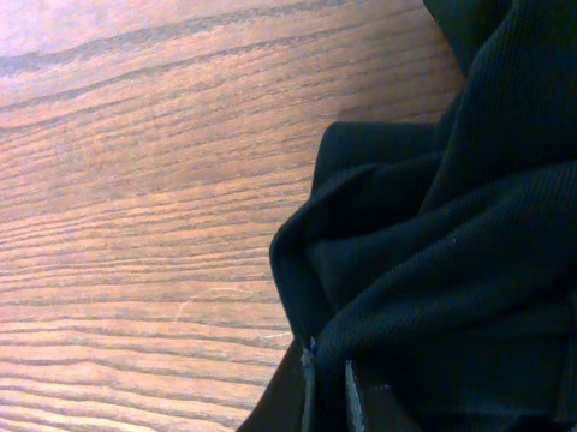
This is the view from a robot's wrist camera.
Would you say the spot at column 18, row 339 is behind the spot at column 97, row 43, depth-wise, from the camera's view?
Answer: Yes.
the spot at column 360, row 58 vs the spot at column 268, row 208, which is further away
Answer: The spot at column 268, row 208.
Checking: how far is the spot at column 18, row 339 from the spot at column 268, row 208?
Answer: Around 20.2cm.
